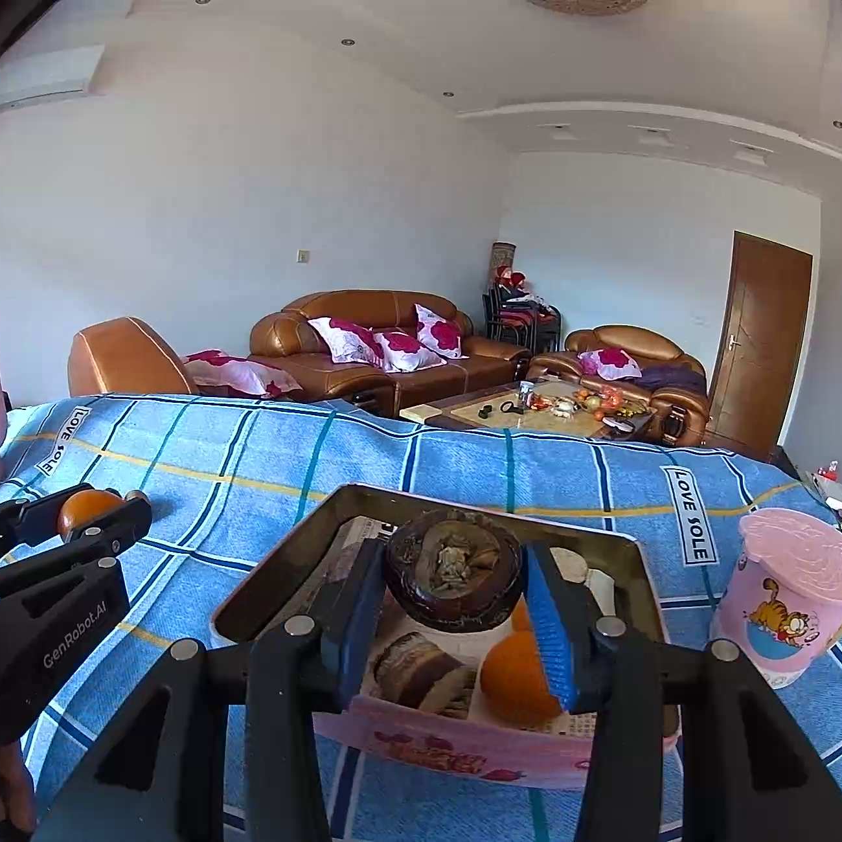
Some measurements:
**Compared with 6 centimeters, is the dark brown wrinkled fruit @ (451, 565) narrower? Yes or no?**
Yes

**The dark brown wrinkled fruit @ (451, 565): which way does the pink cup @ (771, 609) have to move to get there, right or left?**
left

